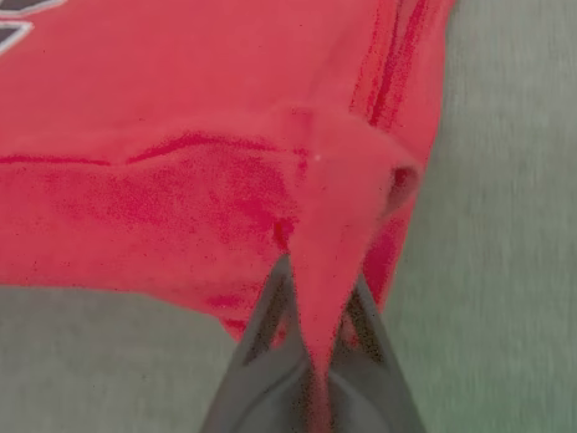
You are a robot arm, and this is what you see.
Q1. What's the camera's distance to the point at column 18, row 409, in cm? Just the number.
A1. 17.0

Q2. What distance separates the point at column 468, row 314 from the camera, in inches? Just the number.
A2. 6.6

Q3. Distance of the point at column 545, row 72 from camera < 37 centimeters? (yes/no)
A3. Yes.

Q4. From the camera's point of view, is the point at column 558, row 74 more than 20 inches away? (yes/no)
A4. No.

